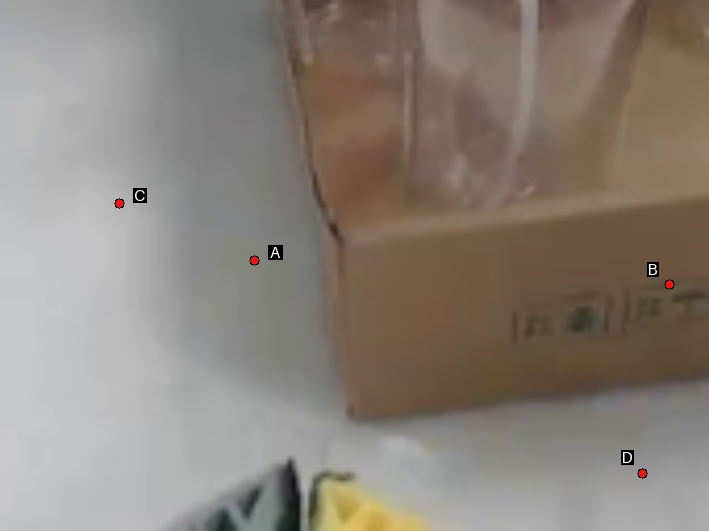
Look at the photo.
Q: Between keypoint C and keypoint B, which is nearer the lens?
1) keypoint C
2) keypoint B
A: 2
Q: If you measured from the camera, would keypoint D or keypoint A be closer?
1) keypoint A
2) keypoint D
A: 2
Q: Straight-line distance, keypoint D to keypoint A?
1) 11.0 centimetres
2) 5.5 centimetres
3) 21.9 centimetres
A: 1
